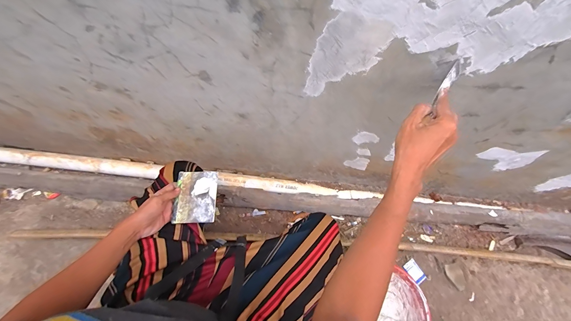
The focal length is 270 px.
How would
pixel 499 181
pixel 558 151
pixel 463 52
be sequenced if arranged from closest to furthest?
1. pixel 463 52
2. pixel 558 151
3. pixel 499 181

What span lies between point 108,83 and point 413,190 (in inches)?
23.02

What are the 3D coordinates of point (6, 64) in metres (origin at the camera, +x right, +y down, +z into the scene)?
(-0.542, -0.188, 0.519)

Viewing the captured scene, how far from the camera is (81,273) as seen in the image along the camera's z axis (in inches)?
17.24

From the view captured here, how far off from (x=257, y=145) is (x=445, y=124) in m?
0.44

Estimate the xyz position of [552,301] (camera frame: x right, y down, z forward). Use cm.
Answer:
(80.8, 42.6, 80.8)

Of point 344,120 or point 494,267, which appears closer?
point 344,120

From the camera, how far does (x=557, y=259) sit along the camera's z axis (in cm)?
79.6

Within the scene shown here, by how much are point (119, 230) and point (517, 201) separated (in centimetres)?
111.1

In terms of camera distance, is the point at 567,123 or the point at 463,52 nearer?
the point at 463,52

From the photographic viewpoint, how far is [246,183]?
842mm

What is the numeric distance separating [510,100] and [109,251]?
2.478ft

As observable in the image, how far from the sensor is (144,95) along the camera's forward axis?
0.56 metres

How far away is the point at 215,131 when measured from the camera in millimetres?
654

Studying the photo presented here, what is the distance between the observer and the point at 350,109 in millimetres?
528

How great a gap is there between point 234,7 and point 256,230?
2.077ft

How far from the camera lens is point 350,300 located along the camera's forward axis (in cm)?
33.9

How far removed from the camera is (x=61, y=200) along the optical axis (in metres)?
0.84

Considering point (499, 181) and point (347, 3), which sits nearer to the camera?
point (347, 3)

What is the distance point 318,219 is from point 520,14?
1.740 feet

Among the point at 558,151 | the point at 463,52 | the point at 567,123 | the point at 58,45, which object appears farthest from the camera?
the point at 558,151

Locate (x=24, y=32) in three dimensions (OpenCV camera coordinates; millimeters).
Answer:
(-424, -208, 434)

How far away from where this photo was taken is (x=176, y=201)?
1.919 ft
